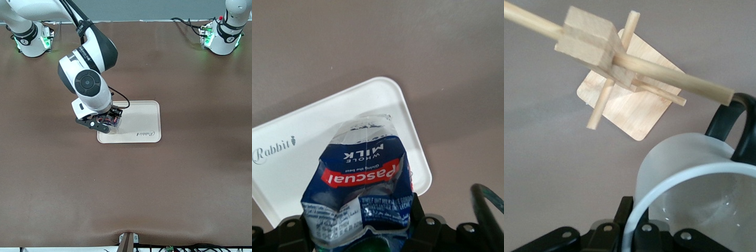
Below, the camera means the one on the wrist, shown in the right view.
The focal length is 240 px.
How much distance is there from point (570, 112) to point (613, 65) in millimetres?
350

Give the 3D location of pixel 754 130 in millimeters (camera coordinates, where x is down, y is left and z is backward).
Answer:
(2, -58, -105)

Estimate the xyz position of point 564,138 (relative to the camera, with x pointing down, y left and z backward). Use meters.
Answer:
(0.025, 0.132, -0.490)

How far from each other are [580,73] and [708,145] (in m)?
0.39

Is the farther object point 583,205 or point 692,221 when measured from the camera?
point 583,205

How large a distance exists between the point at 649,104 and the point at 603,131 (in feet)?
0.35

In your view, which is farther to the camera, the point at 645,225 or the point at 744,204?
the point at 744,204

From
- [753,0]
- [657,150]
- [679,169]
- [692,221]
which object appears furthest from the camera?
[753,0]

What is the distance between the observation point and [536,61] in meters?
0.48

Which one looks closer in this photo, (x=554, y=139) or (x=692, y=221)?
(x=692, y=221)

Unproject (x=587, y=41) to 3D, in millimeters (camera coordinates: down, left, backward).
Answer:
(-45, 22, -127)

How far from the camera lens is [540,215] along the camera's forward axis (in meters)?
0.51

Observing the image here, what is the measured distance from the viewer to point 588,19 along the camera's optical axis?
124mm

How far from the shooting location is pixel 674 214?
0.620ft

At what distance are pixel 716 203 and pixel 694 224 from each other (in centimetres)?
2.5

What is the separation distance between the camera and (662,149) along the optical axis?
154 mm

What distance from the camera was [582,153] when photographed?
0.49m

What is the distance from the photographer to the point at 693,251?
0.10 metres

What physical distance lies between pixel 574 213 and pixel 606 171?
0.377 feet

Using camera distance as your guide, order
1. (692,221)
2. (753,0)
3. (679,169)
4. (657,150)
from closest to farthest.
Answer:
(679,169) < (657,150) < (692,221) < (753,0)

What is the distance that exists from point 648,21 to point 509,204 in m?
0.47

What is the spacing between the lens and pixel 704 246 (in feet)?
0.32

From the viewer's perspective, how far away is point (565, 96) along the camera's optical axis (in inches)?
19.00
